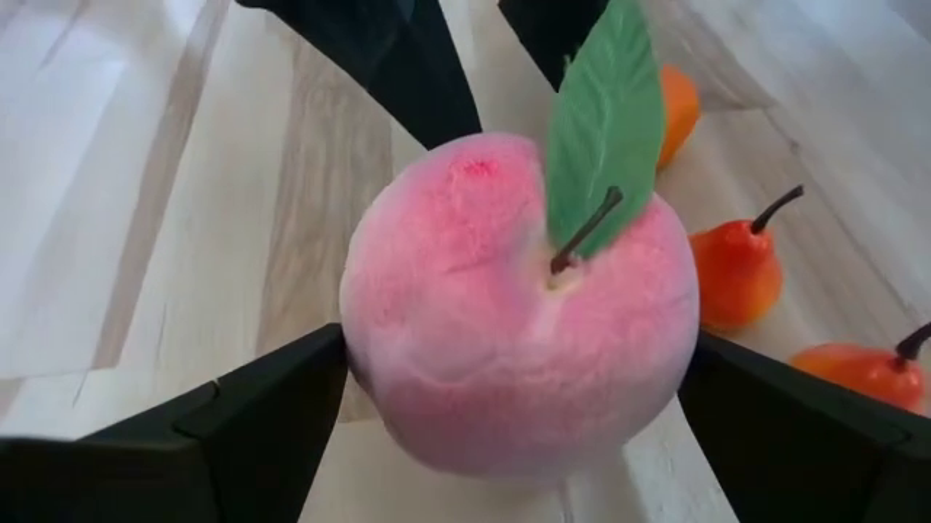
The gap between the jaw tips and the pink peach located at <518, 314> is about 3 centimeters.
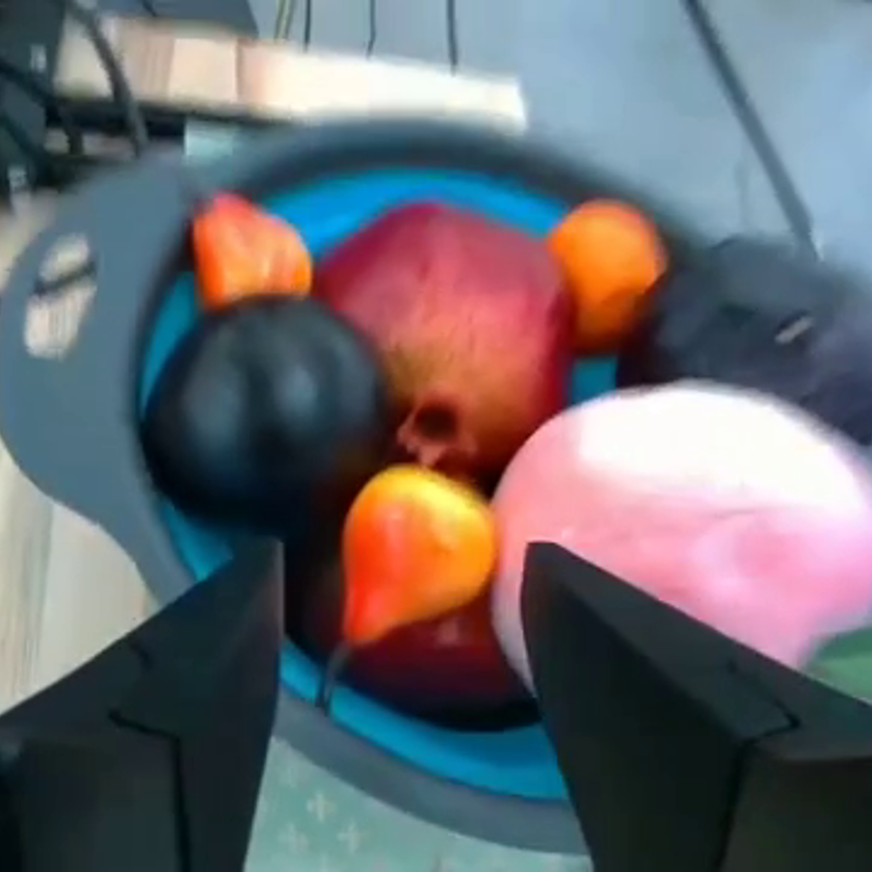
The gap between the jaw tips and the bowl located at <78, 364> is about 9 centimeters.
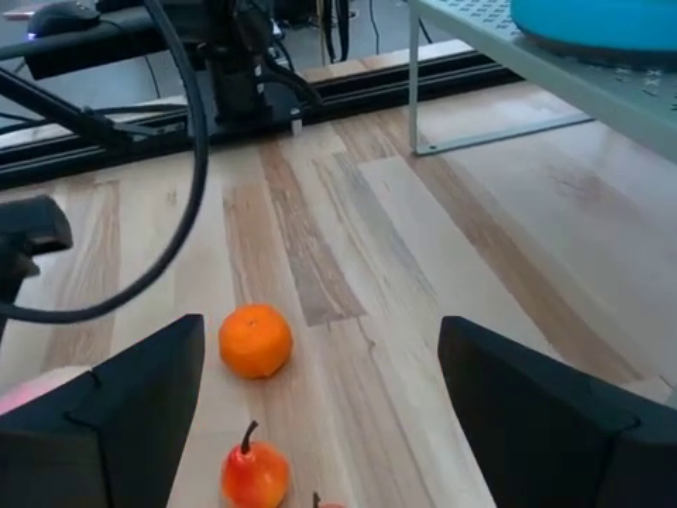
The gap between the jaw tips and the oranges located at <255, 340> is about 15 centimeters.
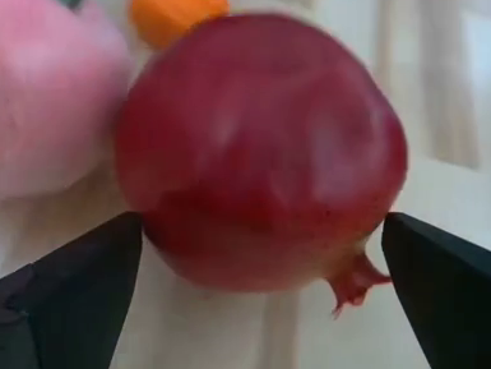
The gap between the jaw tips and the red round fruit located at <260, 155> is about 3 centimeters.
